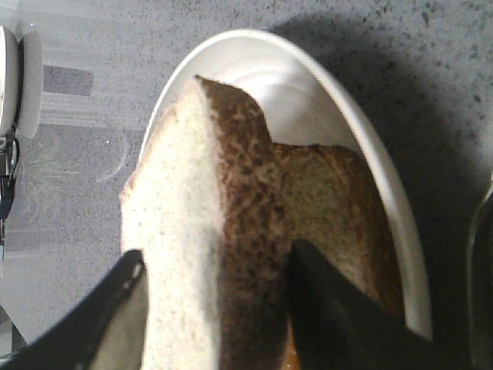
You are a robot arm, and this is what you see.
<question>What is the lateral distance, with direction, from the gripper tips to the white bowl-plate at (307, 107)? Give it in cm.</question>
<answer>Looks like 3.1 centimeters to the right.</answer>
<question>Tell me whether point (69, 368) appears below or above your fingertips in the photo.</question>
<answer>In the photo, point (69, 368) is below the fingertips.</answer>
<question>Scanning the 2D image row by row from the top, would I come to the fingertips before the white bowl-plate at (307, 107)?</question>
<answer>No.</answer>
